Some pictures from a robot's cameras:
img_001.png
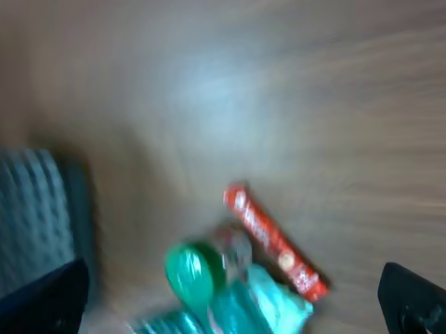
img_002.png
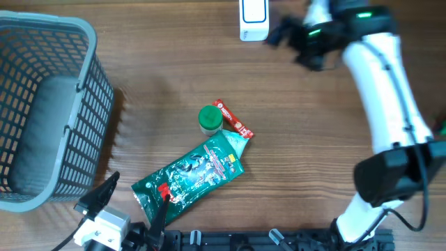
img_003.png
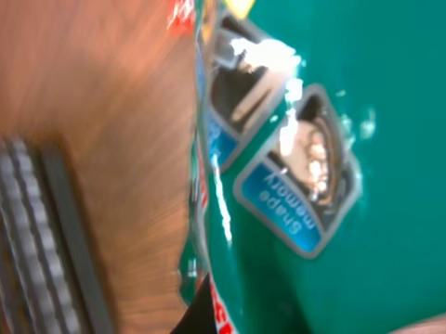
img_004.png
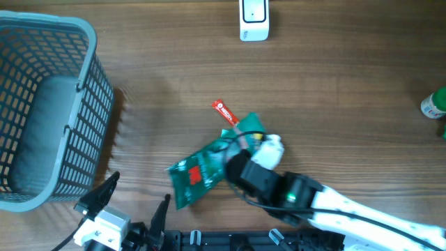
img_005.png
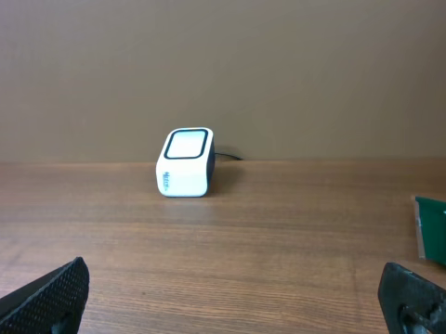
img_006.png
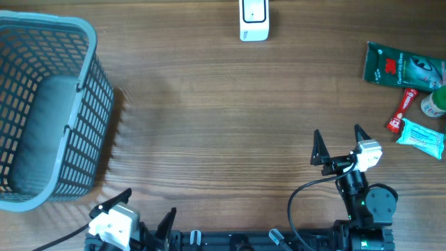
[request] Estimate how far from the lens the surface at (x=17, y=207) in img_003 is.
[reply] 0.377 metres
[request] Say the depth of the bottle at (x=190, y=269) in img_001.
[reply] 0.309 metres
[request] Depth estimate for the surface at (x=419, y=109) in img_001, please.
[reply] 0.245 metres
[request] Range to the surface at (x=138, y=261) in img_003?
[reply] 0.364 metres
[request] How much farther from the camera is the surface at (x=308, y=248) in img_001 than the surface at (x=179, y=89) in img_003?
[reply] 0.043 metres
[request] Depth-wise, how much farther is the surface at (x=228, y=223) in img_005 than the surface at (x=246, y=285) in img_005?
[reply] 0.109 metres
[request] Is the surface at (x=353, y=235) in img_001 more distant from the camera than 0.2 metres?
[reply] yes
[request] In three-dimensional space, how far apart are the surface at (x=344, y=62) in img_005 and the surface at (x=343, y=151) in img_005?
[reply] 0.170 metres
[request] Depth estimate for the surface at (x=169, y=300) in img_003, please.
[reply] 0.336 metres
